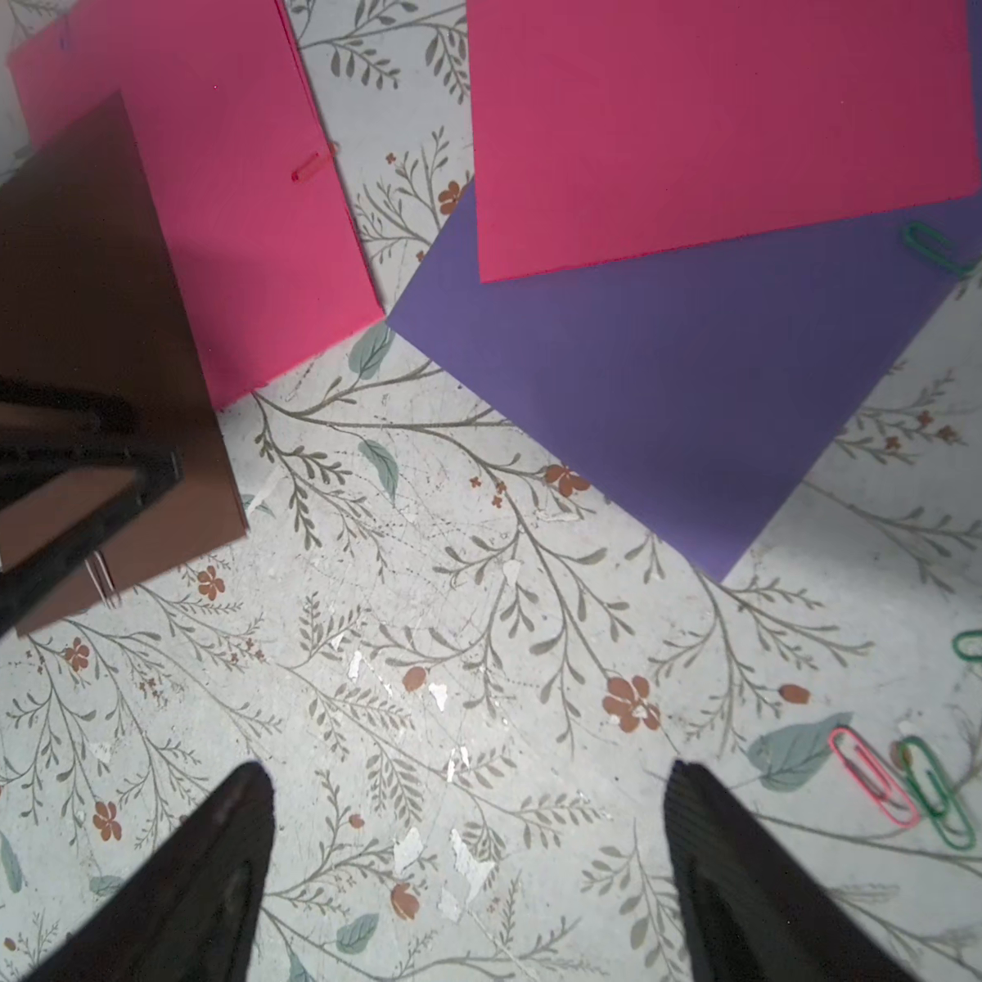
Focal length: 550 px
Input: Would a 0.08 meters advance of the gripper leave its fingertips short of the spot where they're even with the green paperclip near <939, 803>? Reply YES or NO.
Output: NO
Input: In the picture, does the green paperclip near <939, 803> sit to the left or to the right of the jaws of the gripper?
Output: right
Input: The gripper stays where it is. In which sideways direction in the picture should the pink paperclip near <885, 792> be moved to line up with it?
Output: left
